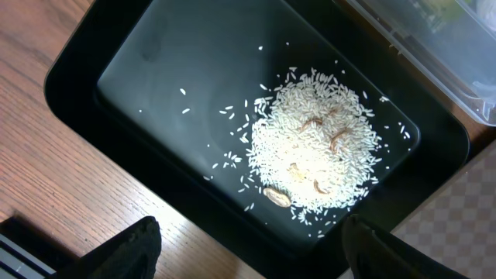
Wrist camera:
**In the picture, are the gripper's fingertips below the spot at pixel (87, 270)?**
No.

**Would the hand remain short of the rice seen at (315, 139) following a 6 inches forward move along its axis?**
No.

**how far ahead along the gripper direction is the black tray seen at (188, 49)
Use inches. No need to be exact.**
6 inches.

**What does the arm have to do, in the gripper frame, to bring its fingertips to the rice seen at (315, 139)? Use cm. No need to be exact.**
Right by 6 centimeters, down by 2 centimeters, forward by 12 centimeters.

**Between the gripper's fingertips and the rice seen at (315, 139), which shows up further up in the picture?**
The rice seen at (315, 139).

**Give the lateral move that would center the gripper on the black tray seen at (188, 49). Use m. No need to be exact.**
Left by 0.05 meters.

